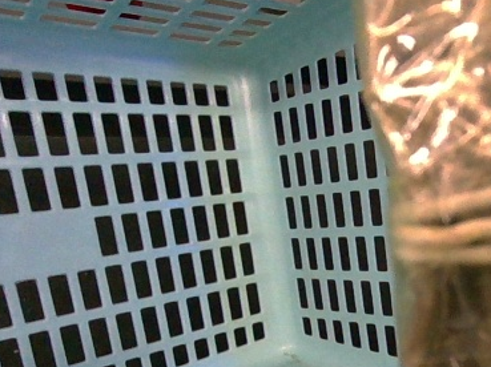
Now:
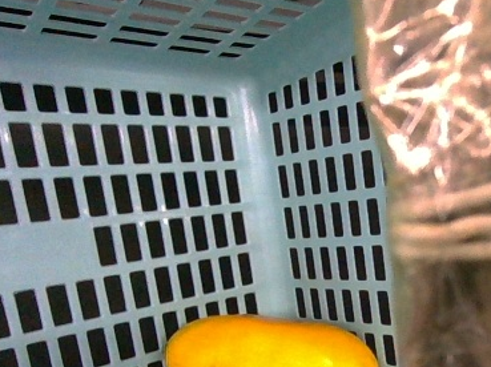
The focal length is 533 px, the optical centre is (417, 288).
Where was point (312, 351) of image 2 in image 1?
moved
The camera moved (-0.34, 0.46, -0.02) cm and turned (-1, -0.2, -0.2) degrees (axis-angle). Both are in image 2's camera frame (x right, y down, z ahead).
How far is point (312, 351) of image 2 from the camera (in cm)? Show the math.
Same point in image 1: it moved, so can't triangulate
Estimated depth ≈ 29.1 cm
